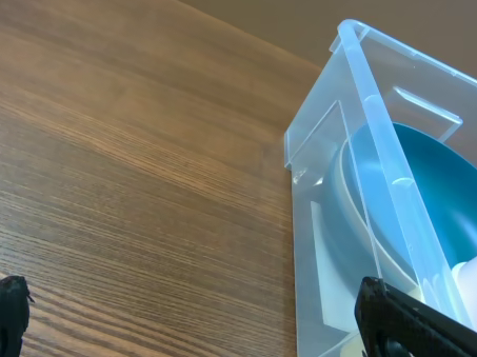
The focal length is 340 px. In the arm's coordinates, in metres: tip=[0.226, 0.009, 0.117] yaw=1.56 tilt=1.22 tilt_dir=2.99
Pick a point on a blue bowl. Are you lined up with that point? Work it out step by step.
Blue bowl: pixel (446, 193)
Going straight down, the gripper lands: below the image
Error right in the image ≈ 0.311 m
Error up in the image ≈ 0.183 m
Image right, in the arm's axes = (cos(yaw), sin(yaw)) = (cos(1.56), sin(1.56)) = (0.011, 1.000)
Image up, in the arm's axes = (-sin(yaw), cos(yaw)) = (-1.000, 0.011)
Move = error right × image right + error up × image up = 0.311 × (0.011, 1.000) + 0.183 × (-1.000, 0.011) = (-0.180, 0.313) m
Target = tip + move = (0.226, 0.009) + (-0.180, 0.313) = (0.046, 0.322) m
Distance to move = √((-0.180)² + 0.313²) = 0.361 m
Lined up (within 0.02 m)? 0.361 ≥ 0.02, so no
